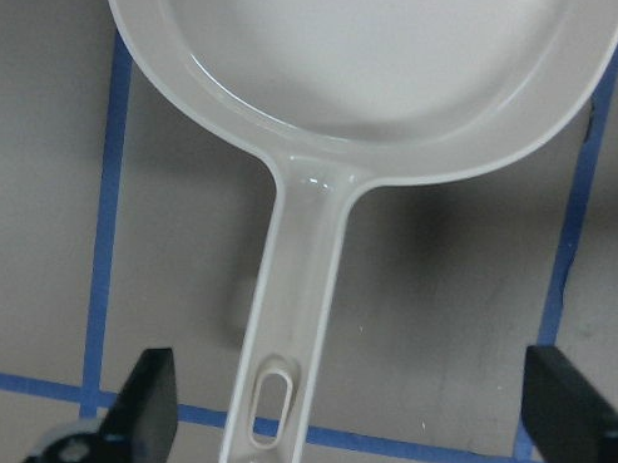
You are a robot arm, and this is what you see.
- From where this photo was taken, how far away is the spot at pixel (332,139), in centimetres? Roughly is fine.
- 29 cm
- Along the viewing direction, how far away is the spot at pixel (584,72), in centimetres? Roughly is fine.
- 25 cm
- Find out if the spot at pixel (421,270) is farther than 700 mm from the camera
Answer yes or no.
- no
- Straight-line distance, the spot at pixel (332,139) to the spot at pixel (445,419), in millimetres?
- 164 mm
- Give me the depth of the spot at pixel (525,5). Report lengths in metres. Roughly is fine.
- 0.28 m
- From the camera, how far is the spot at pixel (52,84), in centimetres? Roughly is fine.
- 29 cm
